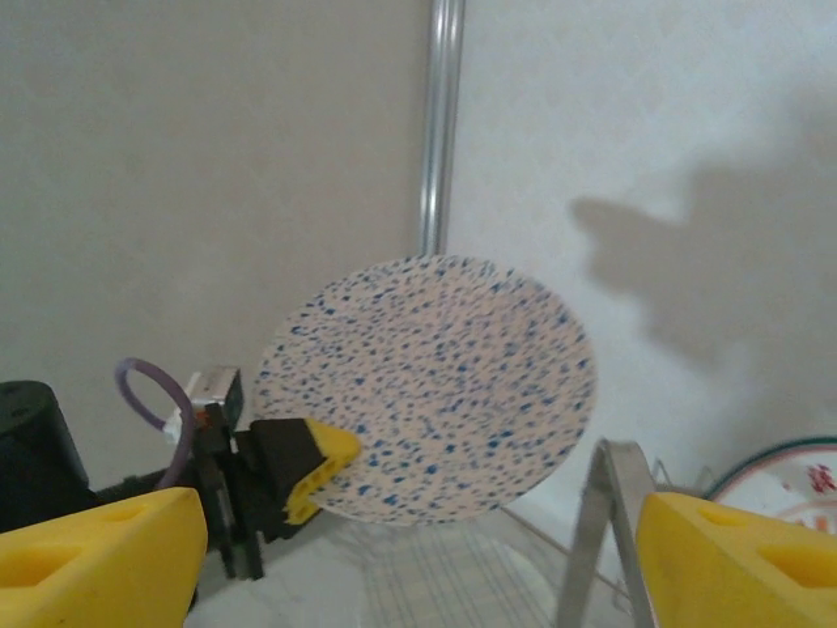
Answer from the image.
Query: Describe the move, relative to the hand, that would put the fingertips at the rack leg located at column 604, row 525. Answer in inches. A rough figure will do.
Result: Right by 5 inches, down by 8 inches, forward by 8 inches.
